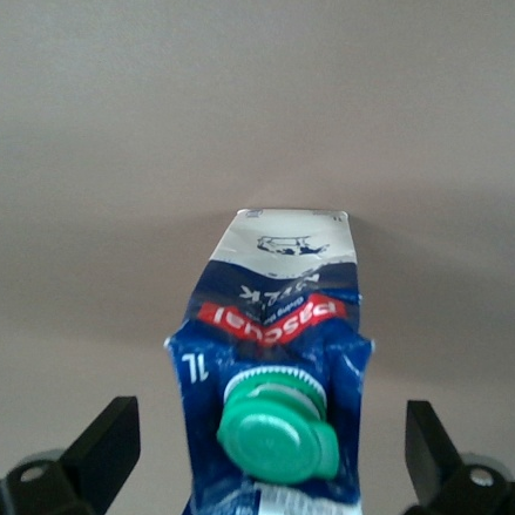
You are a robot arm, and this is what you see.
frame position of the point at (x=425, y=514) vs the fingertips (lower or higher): lower
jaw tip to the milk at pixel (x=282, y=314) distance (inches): 1.4
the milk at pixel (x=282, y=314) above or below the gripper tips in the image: above
